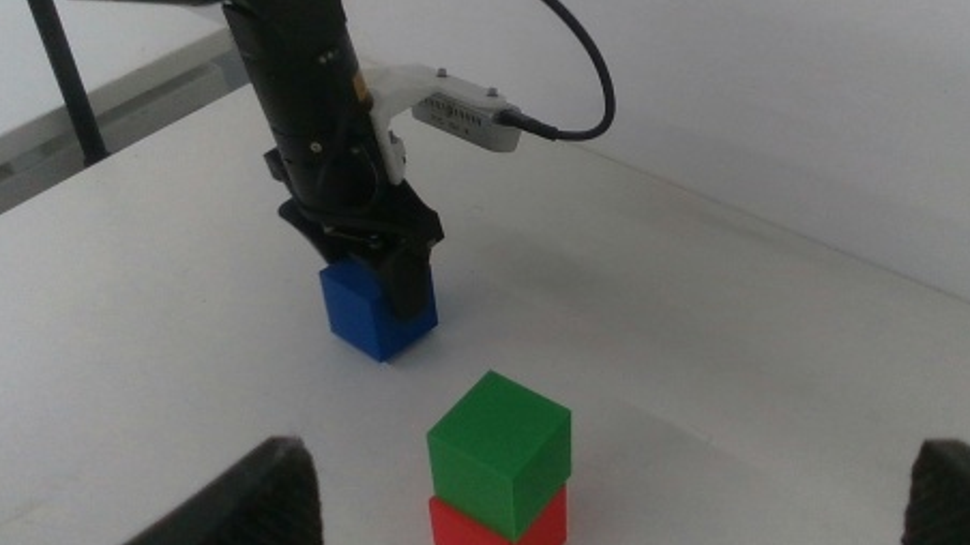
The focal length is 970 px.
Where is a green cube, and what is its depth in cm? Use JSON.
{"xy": [503, 436], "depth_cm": 44.9}
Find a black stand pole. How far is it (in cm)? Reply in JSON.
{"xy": [54, 59], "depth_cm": 77.2}
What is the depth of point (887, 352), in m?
0.630
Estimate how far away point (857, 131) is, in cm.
64.9
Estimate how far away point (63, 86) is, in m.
0.788
